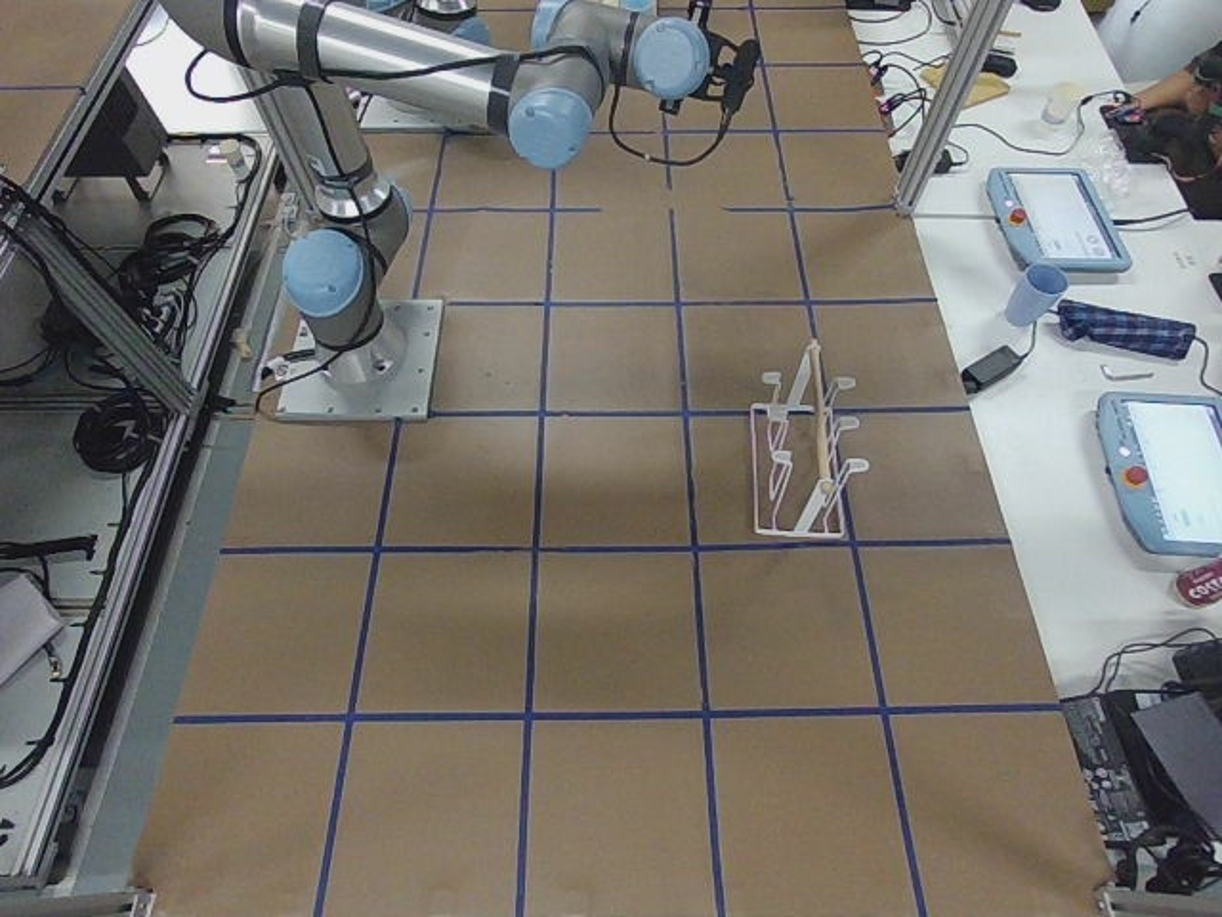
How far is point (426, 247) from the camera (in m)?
1.367
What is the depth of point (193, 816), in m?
0.887
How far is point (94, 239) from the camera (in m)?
2.311
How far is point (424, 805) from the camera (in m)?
0.892
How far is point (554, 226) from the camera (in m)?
1.395
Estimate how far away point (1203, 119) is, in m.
1.548
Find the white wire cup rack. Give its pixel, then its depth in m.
(799, 474), 1.118 m
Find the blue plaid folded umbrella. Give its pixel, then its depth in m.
(1077, 319), 1.330 m
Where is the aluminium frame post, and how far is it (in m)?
(970, 58), 1.130 m
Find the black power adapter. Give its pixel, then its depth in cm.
(991, 367), 128.8 cm
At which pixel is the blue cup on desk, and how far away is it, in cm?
(1037, 291), 129.7 cm
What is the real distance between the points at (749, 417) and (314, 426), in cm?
72.3
